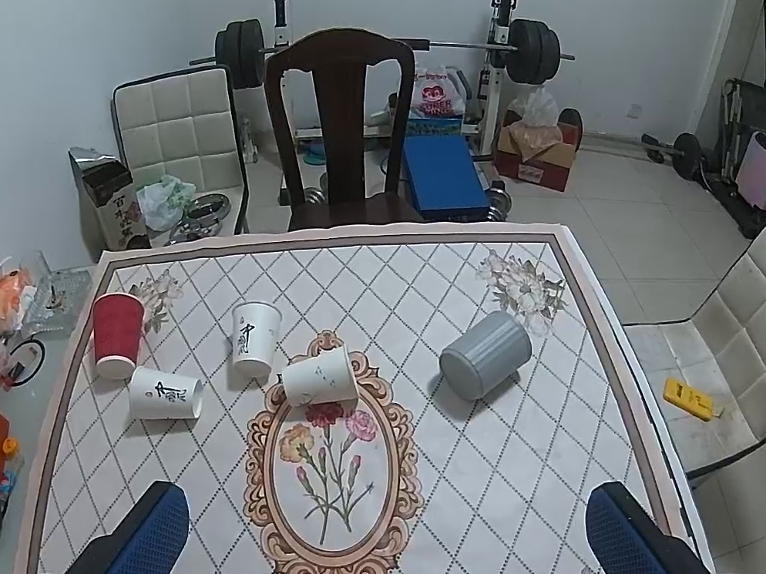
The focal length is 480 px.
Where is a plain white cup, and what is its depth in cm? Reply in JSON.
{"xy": [157, 394], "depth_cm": 56.2}
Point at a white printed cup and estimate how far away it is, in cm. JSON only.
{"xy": [324, 377], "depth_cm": 58.4}
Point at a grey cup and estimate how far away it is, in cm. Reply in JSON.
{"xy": [495, 345], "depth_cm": 59.5}
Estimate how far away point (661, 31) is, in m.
1.971
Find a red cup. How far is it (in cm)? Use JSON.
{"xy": [114, 314], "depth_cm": 62.7}
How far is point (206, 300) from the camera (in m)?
0.740
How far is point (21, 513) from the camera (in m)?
0.500
